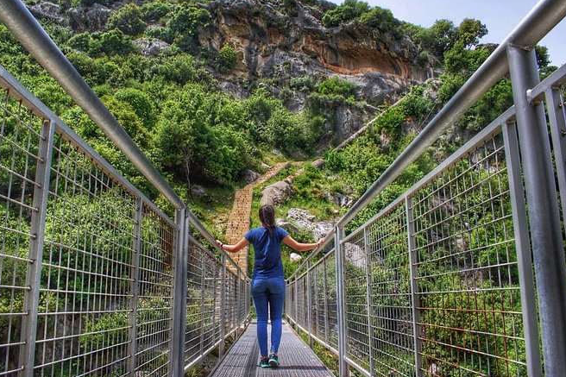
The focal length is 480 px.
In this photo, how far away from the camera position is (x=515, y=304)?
4.44ft

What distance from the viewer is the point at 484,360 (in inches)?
62.5

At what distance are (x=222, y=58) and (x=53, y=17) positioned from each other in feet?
59.2

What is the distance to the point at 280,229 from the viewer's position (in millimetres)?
4450

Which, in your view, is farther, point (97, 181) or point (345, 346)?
point (345, 346)

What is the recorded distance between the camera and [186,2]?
146 ft

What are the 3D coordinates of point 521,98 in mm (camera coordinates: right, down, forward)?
(622, -234, 1242)

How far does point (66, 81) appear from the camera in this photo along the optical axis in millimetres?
1482

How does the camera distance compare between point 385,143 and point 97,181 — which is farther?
point 385,143

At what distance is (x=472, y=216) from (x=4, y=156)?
5.10ft

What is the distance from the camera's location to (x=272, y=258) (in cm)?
433

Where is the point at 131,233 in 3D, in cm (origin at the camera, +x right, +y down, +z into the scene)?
(-71, 21, 224)

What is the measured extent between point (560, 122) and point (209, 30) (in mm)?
43797

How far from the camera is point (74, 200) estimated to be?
161 centimetres

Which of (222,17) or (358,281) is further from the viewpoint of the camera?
(222,17)

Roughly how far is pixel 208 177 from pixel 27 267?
2398 cm

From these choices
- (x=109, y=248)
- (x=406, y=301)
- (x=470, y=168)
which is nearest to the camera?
(x=470, y=168)

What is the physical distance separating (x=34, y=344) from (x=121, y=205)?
932mm

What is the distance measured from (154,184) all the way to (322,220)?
2061cm

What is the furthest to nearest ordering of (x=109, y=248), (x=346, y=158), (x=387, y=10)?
(x=387, y=10)
(x=346, y=158)
(x=109, y=248)

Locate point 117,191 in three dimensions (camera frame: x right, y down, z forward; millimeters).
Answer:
(-728, 11, 2095)

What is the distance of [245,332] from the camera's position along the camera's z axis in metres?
9.56

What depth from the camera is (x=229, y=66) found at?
133ft
